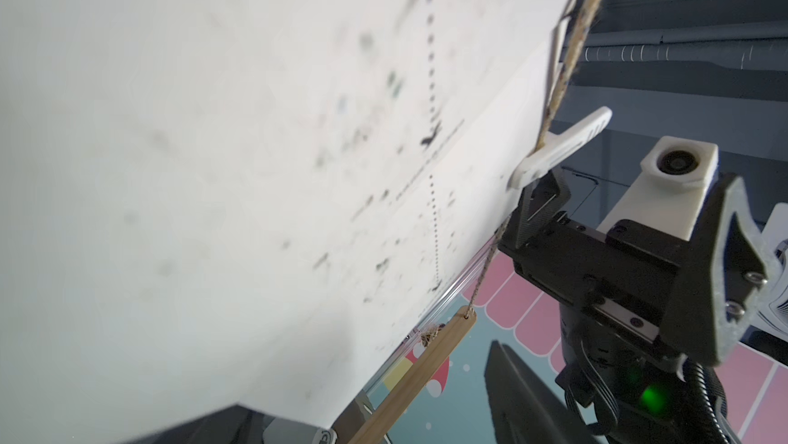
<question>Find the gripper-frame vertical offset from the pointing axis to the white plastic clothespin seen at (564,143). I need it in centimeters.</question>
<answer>Up 4.2 cm.</answer>
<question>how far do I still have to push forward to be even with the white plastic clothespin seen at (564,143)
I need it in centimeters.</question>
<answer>7.2 cm.</answer>
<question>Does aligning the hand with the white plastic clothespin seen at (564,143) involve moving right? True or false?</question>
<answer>True.</answer>
